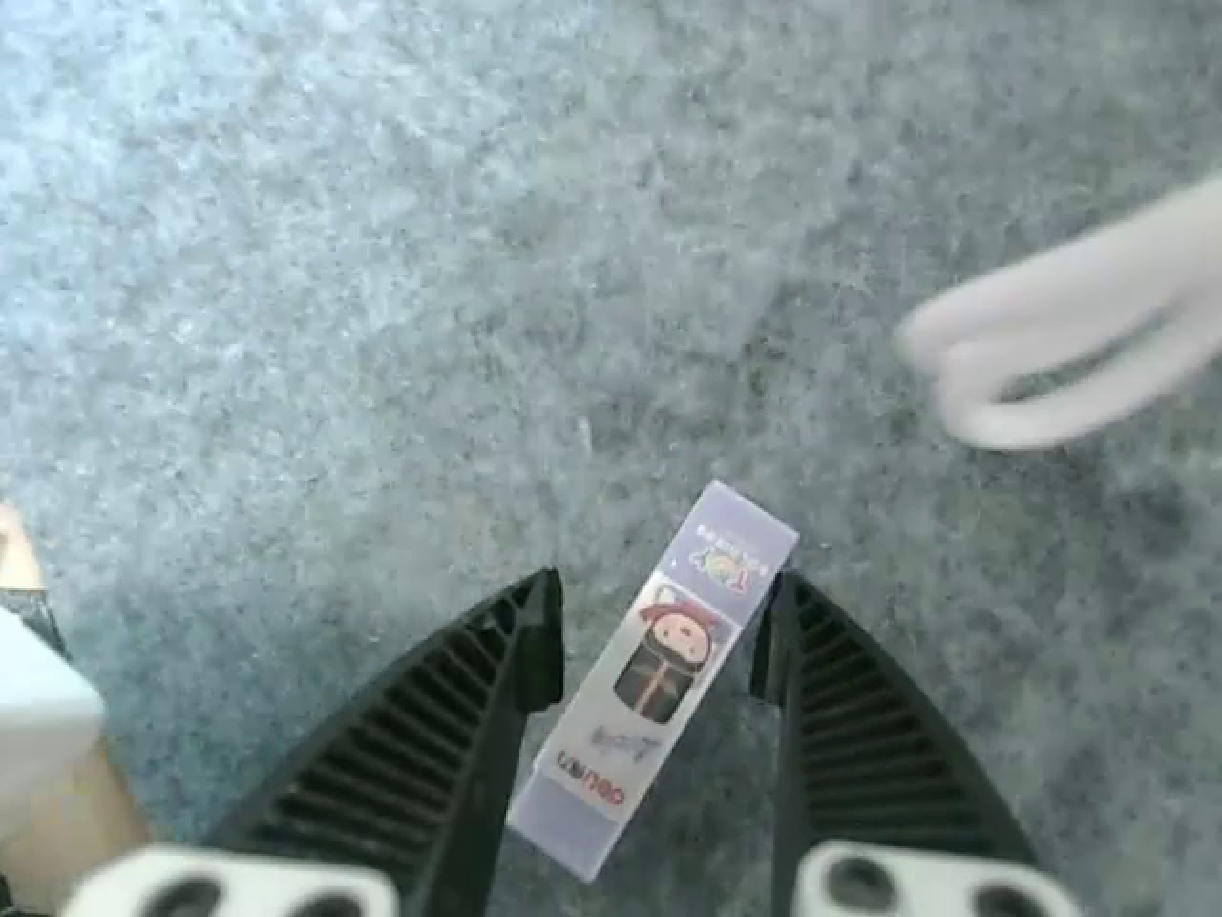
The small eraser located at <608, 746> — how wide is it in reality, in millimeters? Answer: 16 mm
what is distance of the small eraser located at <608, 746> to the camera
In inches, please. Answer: 5.1 in
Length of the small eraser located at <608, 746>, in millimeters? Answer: 62 mm
